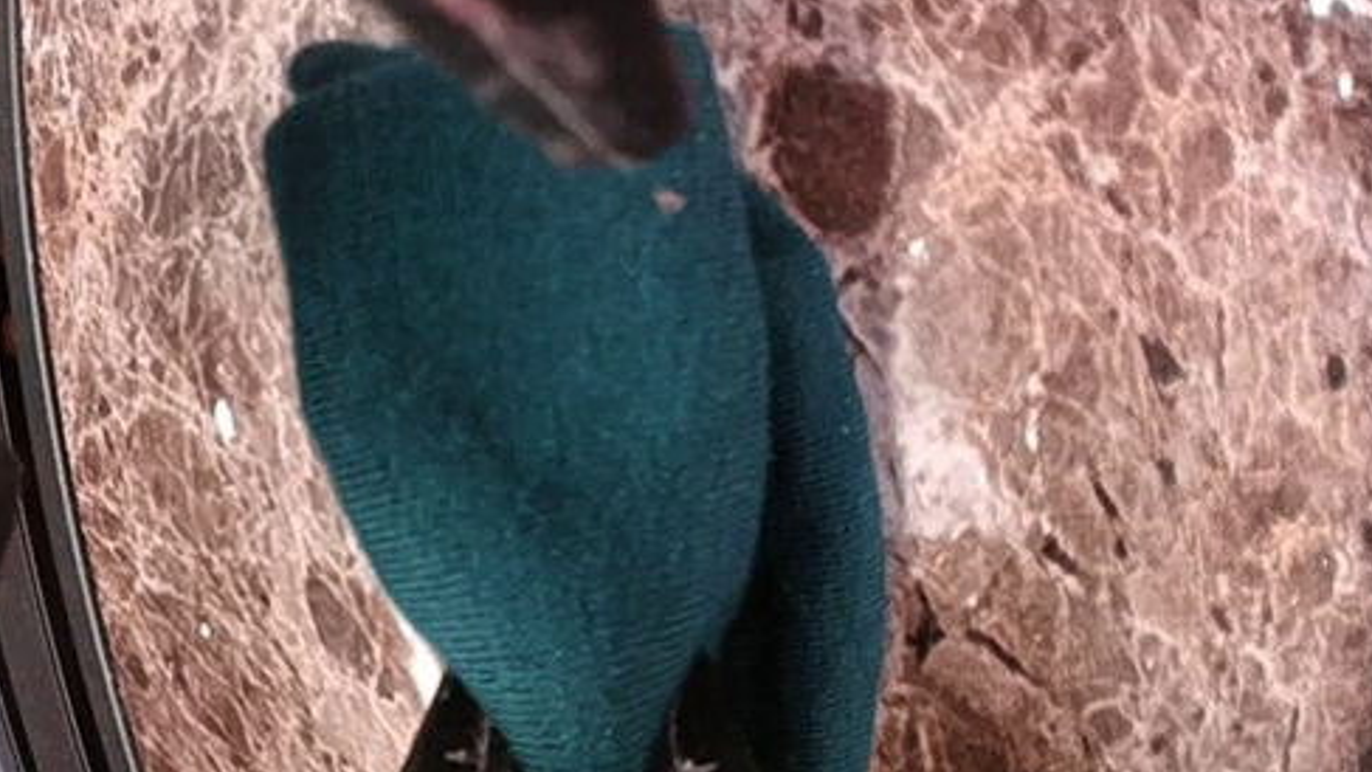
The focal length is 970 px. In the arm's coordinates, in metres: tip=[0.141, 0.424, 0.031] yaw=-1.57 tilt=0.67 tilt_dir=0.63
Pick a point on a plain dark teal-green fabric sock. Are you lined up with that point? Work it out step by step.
Plain dark teal-green fabric sock: pixel (581, 404)
Where the gripper would land if lowered straight down: (666, 619)
Gap right in the image ≈ 0.006 m, ignoring height (the point only appears left of the landing spot because of the viewpoint)
Gap up in the image ≈ 0.028 m
Image right, in the arm's axes = (cos(yaw), sin(yaw)) = (cos(-1.57), sin(-1.57)) = (0.001, -1.000)
Image up, in the arm's axes = (-sin(yaw), cos(yaw)) = (1.000, 0.001)
Move = gap right · image right + gap up · image up = 0.006 · (0.001, -1.000) + 0.028 · (1.000, 0.001) = (0.028, -0.006) m
New position = tip + move = (0.141, 0.424) + (0.028, -0.006) = (0.169, 0.418) m
Length of the move = √(0.028² + (-0.006)²) = 0.029 m
Lined up (within 0.02 m)? 0.029 ≥ 0.02, so no
